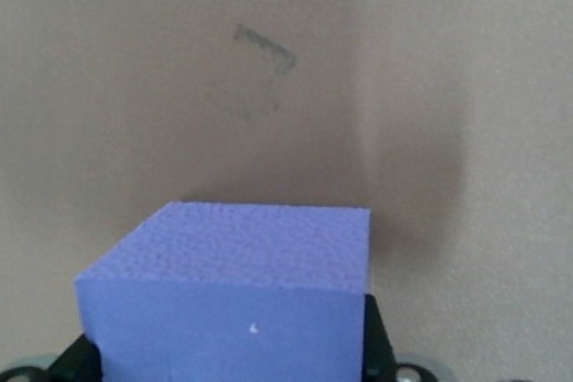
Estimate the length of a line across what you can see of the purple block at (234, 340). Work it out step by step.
Physical span ~ 5.4 cm
Endpoints: (92, 340), (361, 340)
Apparent span = 361 - 92 = 269 px
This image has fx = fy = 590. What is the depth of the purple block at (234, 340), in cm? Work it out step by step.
Depth = focal length * physical span / apparent span = 590 * 5.4 / 269 = 11.8 cm
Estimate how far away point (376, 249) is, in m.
0.171
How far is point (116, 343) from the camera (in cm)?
11.8
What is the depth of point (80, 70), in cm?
18.0
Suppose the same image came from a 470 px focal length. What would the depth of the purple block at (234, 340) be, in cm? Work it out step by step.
Depth = focal length * physical span / apparent span = 470 * 5.4 / 269 = 9.4 cm
